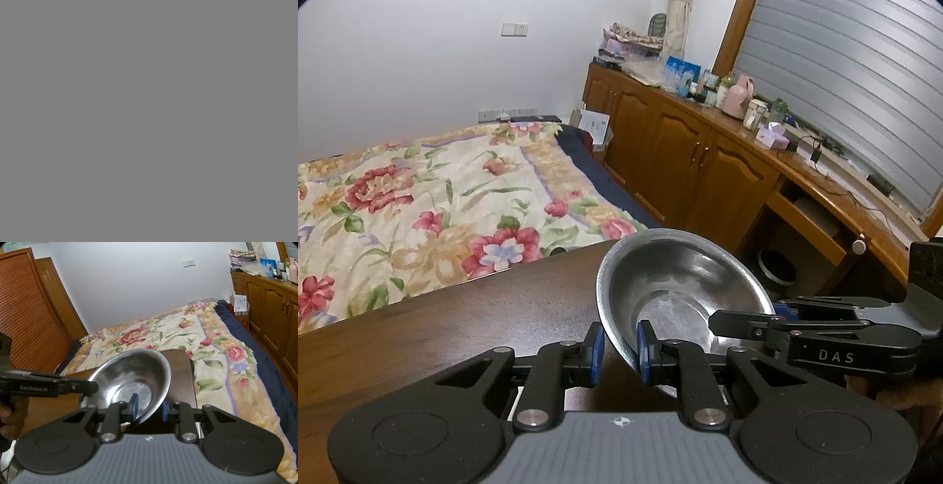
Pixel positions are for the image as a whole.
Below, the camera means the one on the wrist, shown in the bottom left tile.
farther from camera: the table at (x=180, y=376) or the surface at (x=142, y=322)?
surface at (x=142, y=322)
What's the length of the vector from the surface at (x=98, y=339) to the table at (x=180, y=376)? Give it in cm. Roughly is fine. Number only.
126
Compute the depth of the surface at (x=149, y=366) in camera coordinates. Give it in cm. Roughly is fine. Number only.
18
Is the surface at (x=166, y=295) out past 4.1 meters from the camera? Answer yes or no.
no
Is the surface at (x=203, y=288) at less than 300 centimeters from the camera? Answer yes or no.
yes
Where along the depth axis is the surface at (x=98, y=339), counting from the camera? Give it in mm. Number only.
1324
